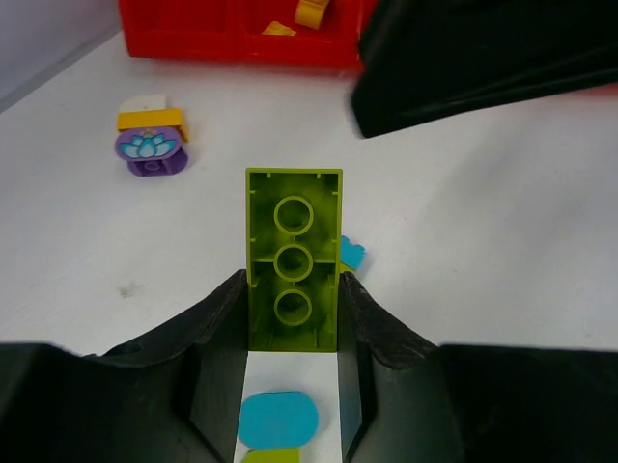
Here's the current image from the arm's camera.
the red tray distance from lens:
18 inches
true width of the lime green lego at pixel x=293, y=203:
1 inch
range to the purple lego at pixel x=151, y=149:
14 inches
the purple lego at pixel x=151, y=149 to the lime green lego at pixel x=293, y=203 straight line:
11 inches
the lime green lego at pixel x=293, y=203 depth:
5 inches
